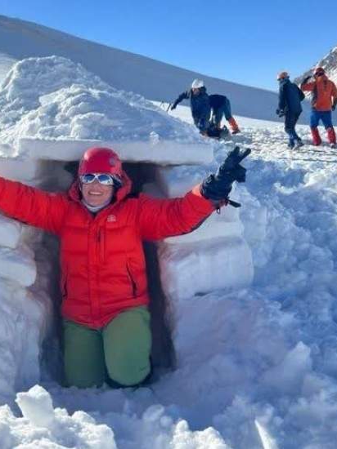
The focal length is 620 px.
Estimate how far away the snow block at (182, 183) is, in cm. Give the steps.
Opposite edges: (161, 176), (212, 172)
Actual size ≈ 30.0 cm
Size in the image = √((212 - 161)² + (176 - 172)²) = 51 px
Distance = focal length × actual size / size in the image = 620 × 30.0 / 51 = 364.7 cm
